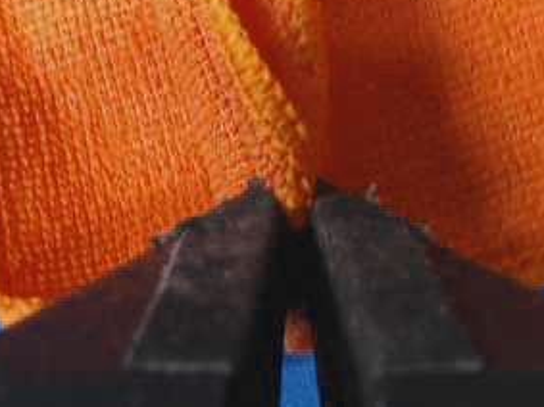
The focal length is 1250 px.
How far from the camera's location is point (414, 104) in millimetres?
178

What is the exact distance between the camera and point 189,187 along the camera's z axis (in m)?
0.18

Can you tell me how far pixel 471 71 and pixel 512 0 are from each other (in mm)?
12

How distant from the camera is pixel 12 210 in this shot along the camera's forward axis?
183mm

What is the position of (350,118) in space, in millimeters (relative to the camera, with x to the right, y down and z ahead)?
(11, -12, 179)

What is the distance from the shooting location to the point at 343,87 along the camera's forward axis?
180 mm

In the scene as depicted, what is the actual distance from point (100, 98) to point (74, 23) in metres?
0.01

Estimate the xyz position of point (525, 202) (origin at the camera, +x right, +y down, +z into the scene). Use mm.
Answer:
(35, 0, 174)

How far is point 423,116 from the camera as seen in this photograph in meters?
0.18

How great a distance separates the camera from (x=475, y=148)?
176 mm

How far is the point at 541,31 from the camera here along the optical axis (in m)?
0.18

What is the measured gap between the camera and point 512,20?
0.582ft

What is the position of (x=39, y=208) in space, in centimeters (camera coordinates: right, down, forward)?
(-3.4, 0.1, 18.3)

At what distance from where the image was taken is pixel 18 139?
0.606ft

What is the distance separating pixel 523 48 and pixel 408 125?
0.02 metres
